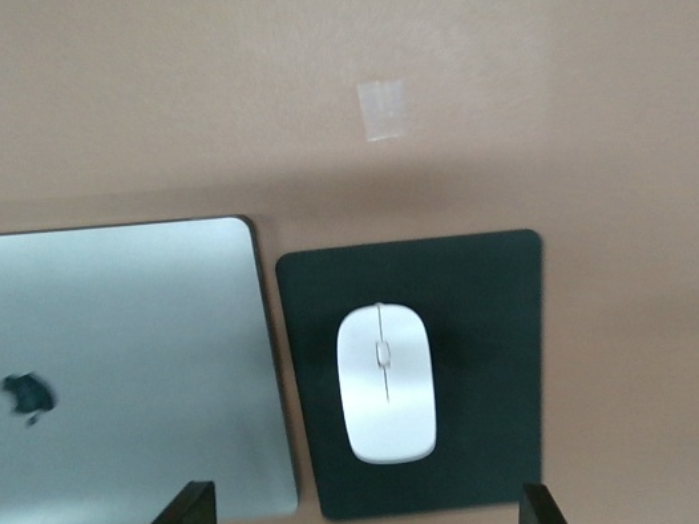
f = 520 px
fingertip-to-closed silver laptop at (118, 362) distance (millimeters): 223
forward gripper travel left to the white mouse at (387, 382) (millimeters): 162
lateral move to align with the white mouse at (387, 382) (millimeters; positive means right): 1
